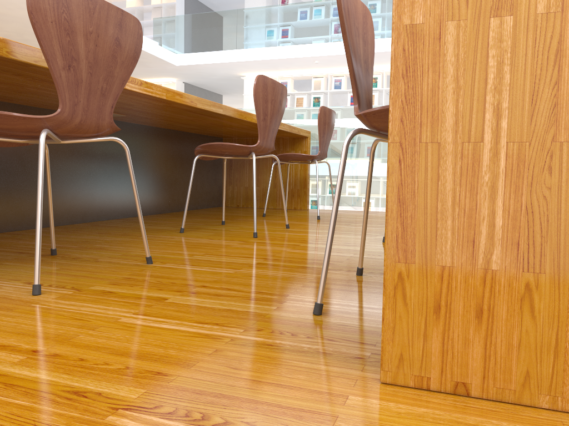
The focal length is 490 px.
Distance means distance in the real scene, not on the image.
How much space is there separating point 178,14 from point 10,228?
389 inches

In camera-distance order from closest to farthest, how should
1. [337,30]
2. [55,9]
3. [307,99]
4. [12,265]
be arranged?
1. [55,9]
2. [12,265]
3. [337,30]
4. [307,99]

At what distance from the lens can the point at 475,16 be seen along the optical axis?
22.5 inches

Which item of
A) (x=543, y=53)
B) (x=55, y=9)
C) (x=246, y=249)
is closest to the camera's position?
(x=543, y=53)

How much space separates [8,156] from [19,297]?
4.31 feet

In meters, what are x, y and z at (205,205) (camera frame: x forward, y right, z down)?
(3.76, -0.60, -0.06)

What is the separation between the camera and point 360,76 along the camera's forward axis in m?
1.08

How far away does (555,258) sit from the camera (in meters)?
0.56

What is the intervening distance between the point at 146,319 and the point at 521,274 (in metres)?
0.63

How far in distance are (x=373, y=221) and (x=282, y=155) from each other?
2.28 ft

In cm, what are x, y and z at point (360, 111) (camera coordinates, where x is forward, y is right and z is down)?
(102, 16, -21)

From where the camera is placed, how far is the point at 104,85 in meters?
1.27

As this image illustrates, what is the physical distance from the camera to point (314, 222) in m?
2.80

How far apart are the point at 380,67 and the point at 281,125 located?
6.85m

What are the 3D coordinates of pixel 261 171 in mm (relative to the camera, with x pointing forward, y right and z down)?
(3886, -177, -331)

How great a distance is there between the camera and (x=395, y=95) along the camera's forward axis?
609mm

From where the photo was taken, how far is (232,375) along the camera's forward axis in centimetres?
66

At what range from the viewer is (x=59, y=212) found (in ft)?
7.87

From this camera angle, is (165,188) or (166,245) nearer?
(166,245)

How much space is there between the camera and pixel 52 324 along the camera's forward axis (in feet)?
2.83

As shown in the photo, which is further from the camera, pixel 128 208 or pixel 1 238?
pixel 128 208

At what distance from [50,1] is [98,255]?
0.78m

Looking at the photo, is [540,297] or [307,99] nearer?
[540,297]
